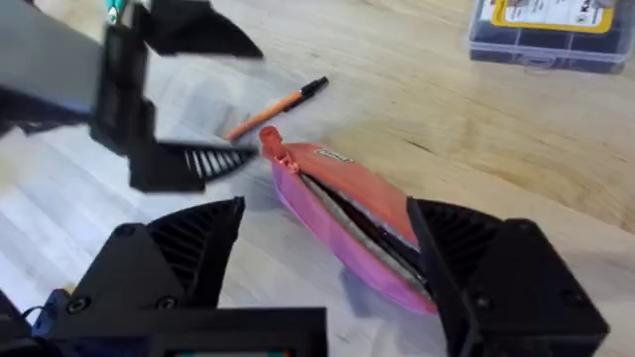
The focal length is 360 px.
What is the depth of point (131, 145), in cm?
29.5
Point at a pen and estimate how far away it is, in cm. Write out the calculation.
Location: (296, 98)
Edges: (227, 140), (327, 79)
Size in pixels = √((327 - 227)² + (140 - 79)²) = 117 px
Actual size ≈ 14.8 cm
Distance = focal length · actual size / size in pixels = 360 · 14.8 / 117 = 45.5 cm
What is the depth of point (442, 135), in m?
0.38
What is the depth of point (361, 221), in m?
0.30
